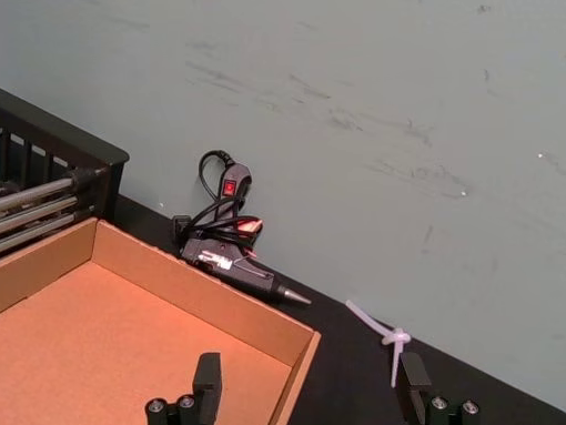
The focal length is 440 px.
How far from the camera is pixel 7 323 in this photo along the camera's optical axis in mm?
281

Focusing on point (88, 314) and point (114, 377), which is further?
point (88, 314)

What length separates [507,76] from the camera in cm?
32.9

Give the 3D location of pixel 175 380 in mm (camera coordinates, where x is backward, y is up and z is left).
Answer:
(-283, -110, 71)

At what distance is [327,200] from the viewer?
405 millimetres

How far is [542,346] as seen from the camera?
1.269ft

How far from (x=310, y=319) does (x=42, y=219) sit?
0.758 ft

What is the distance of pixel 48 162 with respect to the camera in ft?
1.180

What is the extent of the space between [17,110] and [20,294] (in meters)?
0.161

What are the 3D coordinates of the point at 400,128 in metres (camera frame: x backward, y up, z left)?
(-0.366, 0.070, -0.098)

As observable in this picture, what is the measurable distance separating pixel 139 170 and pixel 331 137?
0.210m

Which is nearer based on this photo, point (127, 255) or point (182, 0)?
point (127, 255)

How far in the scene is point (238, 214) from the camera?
440 millimetres

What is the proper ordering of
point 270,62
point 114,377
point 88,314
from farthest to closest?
point 270,62, point 88,314, point 114,377

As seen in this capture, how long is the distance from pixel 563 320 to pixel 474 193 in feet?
0.466

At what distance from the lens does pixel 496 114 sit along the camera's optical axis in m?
0.340

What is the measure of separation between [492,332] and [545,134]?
7.22 inches

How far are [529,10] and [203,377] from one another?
0.329 metres

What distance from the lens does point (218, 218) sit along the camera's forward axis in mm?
392

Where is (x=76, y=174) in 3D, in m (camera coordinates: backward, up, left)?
(-0.317, 0.027, 0.148)

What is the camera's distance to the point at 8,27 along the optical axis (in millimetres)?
471

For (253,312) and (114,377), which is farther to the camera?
(253,312)

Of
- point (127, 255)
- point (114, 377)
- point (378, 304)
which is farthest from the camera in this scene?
point (378, 304)
